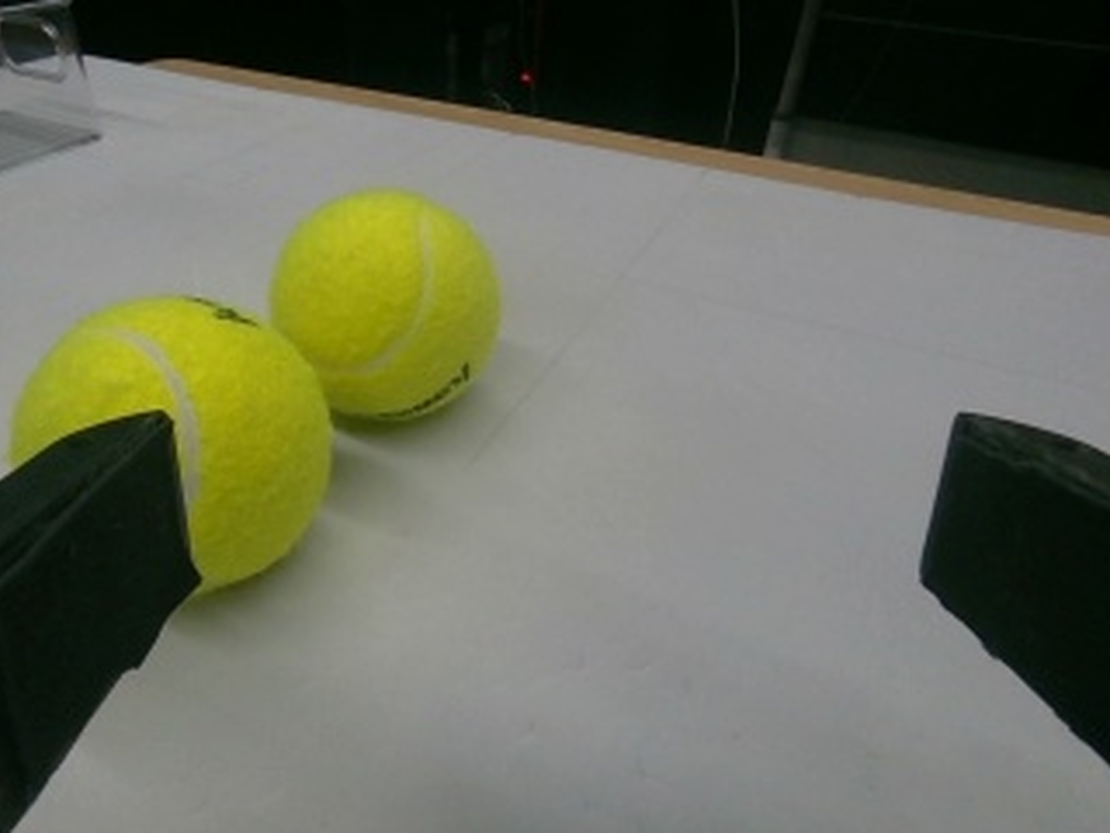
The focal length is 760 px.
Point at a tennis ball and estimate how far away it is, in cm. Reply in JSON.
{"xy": [178, 355], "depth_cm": 14.7}
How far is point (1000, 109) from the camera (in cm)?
127.7
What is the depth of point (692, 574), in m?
0.188
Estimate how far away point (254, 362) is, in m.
0.155
